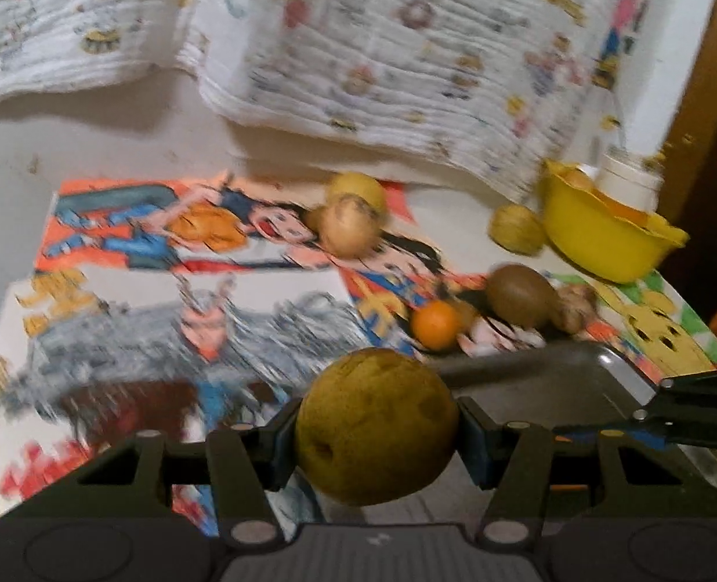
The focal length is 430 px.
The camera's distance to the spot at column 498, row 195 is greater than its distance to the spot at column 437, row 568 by 50.7 cm.
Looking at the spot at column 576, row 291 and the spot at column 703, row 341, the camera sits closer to the spot at column 576, row 291.
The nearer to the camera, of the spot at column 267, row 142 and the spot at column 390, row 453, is the spot at column 390, row 453.
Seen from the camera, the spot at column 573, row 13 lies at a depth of 37.7 cm.
